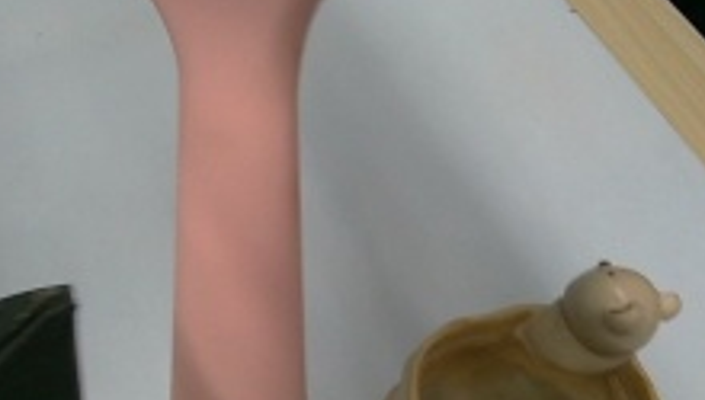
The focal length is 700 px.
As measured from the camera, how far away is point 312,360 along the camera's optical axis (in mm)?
274

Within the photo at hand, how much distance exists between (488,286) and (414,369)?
119 millimetres

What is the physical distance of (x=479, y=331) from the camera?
0.215 metres

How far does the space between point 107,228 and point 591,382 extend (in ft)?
0.661

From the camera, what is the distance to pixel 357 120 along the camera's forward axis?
1.149ft

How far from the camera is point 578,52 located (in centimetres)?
40.1

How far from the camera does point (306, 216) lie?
31.4cm

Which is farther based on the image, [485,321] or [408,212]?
[408,212]

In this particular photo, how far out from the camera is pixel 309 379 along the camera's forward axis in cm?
26.9

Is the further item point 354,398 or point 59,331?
point 354,398

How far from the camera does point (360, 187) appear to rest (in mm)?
326

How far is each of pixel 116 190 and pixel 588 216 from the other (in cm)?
21.8

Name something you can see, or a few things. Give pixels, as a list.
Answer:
- brush handle [238,276]

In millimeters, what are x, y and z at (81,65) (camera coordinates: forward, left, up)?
(346, 134, 66)

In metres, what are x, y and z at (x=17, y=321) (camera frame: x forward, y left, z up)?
(0.075, 0.037, -0.013)

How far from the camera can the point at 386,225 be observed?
0.316 metres

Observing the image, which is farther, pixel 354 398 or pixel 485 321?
pixel 354 398

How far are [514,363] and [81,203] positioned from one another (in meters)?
0.193
